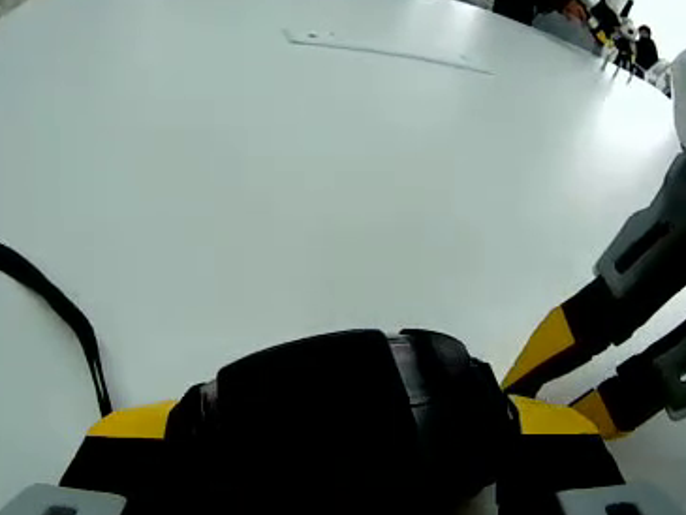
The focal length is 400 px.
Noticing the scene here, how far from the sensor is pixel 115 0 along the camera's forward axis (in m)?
0.443

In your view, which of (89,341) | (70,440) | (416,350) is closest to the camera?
(416,350)

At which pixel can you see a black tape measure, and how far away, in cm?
(337,452), 6.9 cm

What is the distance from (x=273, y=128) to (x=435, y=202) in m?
0.131

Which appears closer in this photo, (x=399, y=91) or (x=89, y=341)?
(x=89, y=341)

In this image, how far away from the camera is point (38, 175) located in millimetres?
199

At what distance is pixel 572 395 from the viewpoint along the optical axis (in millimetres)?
185

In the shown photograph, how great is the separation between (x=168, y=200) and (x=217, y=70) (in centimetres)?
18.5

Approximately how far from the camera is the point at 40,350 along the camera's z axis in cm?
13.5

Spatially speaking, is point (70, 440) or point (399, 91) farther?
point (399, 91)

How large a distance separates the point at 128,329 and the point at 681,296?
424 millimetres

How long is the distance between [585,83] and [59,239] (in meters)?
0.960

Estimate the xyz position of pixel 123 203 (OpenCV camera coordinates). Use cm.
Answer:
(-12.7, -2.8, 20.3)

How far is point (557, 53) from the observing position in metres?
0.862

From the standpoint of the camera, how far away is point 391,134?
0.317m

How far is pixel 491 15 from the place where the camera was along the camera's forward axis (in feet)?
3.167

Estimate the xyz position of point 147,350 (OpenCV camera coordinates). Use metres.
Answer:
(-0.085, 0.042, 0.156)

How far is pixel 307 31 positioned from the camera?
457mm
